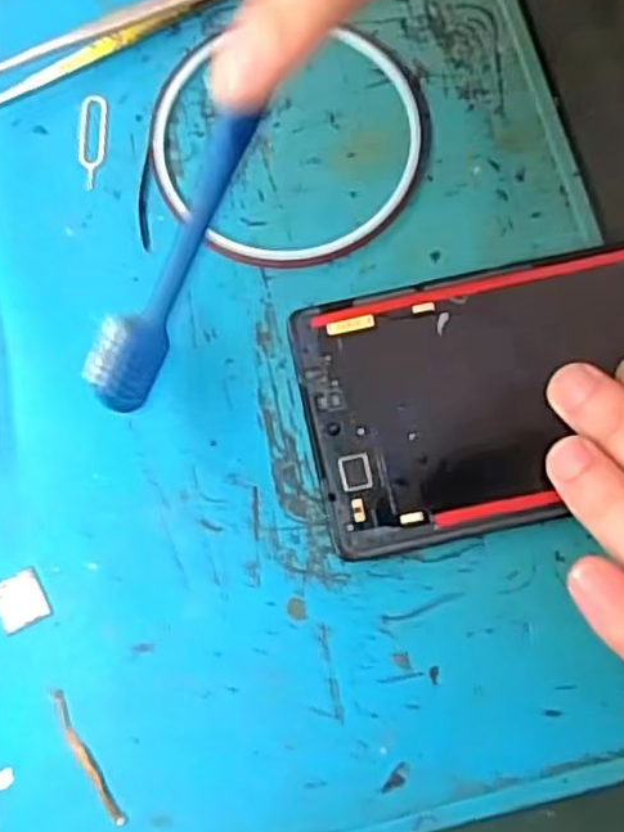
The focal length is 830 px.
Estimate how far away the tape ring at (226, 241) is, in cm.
25.7
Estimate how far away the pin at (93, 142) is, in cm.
26.1
